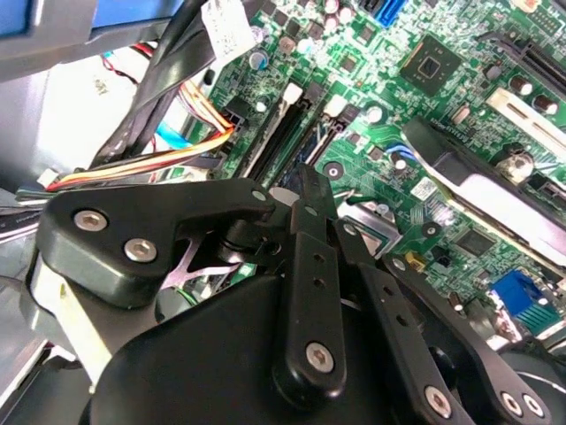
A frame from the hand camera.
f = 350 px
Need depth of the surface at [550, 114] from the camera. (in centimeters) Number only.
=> 17.4
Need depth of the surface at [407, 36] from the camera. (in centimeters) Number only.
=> 16.3
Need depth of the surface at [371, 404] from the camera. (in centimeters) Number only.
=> 6.9
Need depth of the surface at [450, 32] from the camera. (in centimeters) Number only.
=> 16.1
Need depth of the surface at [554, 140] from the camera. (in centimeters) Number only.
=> 17.3
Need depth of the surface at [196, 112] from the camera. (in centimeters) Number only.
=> 14.9
